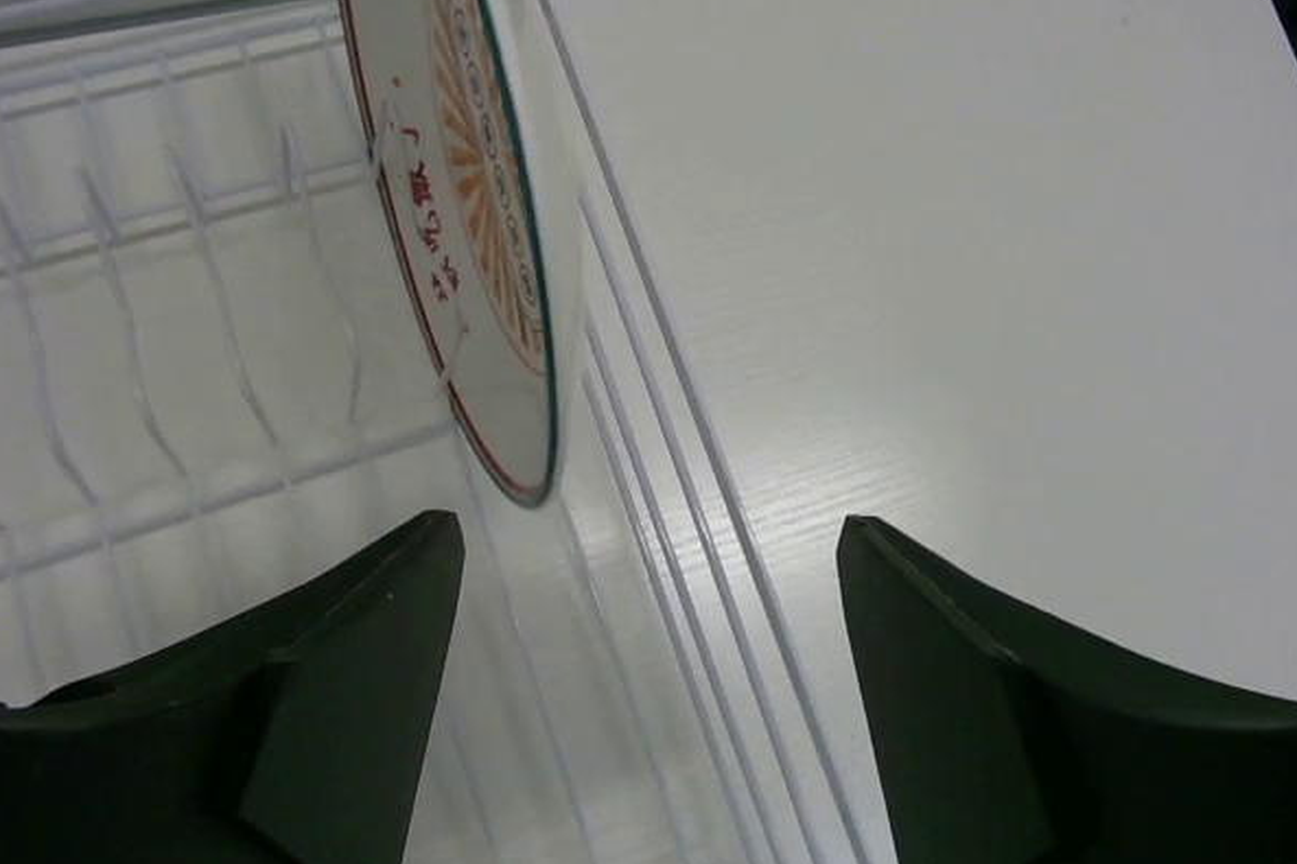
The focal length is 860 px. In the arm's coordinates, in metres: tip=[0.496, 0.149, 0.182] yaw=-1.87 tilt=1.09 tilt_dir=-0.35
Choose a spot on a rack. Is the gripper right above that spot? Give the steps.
Rack: pixel (195, 401)
Spot straight below the gripper: (600, 583)
Error right in the picture ≈ -0.154 m
Error up in the picture ≈ 0.068 m
Picture right, in the arm's axes = (cos(yaw), sin(yaw)) = (cos(-1.87), sin(-1.87)) = (-0.295, -0.956)
Picture up, in the arm's axes = (-sin(yaw), cos(yaw)) = (0.956, -0.295)
Move = error right × picture right + error up × picture up = -0.154 × (-0.295, -0.956) + 0.068 × (0.956, -0.295) = (0.110, 0.127) m
Goal = tip + move = (0.496, 0.149) + (0.110, 0.127) = (0.606, 0.276) m
Length of the move = √(0.110² + 0.127²) = 0.168 m
Lined up (within 0.02 m)? 0.168 ≥ 0.02, so no
